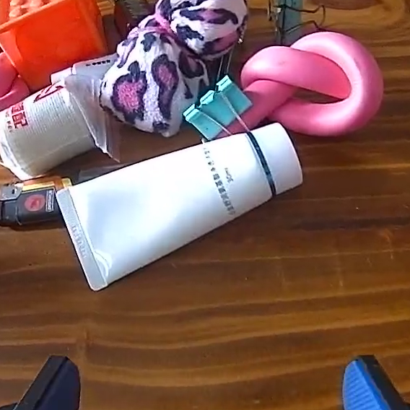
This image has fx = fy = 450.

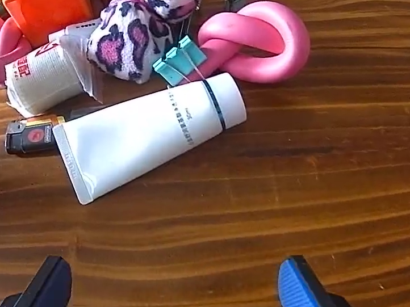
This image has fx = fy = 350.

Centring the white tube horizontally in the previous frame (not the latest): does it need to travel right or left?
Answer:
Right
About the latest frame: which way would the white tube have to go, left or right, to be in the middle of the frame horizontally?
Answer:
Right
